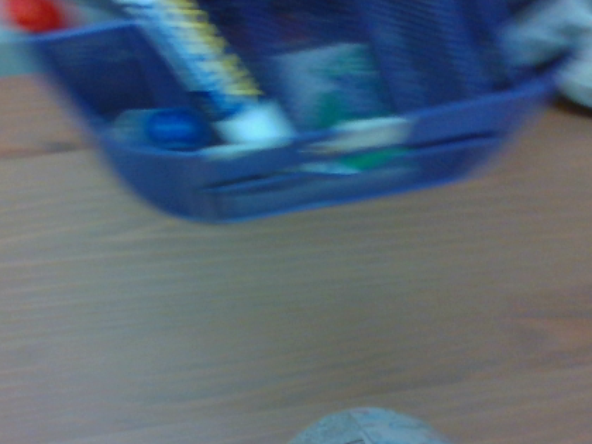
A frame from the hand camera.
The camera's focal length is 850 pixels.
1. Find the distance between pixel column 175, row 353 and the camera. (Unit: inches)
19.2in
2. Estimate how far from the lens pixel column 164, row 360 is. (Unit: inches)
19.1in
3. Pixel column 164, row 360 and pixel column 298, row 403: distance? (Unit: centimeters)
8.1cm
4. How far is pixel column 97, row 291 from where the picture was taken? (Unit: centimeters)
49.4cm
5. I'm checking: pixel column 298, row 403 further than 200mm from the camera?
yes
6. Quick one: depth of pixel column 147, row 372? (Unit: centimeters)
48.3cm
